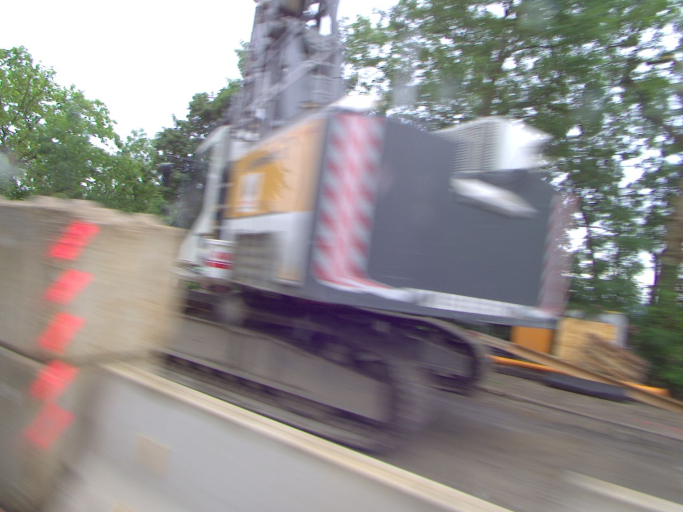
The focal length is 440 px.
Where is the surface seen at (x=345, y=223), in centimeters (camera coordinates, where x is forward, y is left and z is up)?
(328, -3, 23)

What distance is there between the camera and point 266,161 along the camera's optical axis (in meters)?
4.45

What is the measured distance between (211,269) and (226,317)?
724 mm

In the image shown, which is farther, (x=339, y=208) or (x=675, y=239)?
(x=675, y=239)

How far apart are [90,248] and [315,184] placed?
166cm

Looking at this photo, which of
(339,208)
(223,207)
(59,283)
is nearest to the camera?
(59,283)

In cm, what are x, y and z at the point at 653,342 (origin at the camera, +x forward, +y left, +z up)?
(924, -640, -171)

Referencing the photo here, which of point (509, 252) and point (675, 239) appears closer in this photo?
point (509, 252)

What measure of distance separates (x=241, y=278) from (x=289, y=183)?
3.69 ft

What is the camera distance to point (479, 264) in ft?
12.6

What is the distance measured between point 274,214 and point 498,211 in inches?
79.7

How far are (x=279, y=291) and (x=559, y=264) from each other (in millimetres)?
2921

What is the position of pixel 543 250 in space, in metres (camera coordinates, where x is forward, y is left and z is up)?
(4.32, -1.93, 0.05)

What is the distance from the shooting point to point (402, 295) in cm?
338

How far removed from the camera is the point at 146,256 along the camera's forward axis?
8.66 feet

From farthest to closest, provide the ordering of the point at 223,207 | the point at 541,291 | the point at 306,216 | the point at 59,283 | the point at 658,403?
the point at 658,403, the point at 223,207, the point at 541,291, the point at 306,216, the point at 59,283

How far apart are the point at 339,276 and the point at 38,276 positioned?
1857mm

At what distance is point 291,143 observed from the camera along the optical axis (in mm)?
4031

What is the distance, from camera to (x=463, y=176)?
12.2ft

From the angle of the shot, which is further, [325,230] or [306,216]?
[306,216]

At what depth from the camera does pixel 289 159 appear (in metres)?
4.01

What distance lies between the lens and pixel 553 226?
4.41 m

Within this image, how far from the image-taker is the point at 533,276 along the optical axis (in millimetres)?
4246
